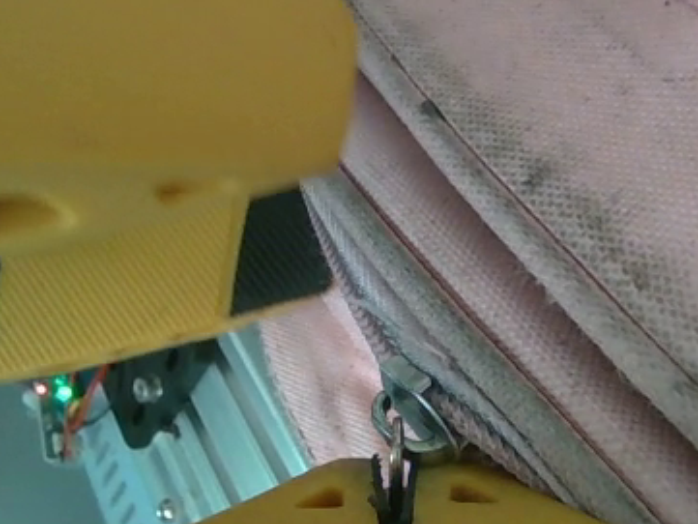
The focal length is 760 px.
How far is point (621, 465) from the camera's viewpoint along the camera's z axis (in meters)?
0.081

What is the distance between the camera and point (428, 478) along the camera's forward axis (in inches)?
3.34

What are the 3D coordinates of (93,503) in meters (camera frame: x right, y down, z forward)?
(-0.122, 0.115, 0.376)

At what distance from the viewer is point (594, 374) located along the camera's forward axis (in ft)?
0.278

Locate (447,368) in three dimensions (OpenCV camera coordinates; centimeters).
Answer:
(1.2, 1.3, 9.5)

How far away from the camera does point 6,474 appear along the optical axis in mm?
455

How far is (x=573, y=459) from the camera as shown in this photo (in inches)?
3.32

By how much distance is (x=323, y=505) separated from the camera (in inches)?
3.23

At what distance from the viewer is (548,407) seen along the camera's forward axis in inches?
3.41

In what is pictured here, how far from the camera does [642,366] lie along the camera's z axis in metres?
0.080

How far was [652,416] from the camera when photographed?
0.081m
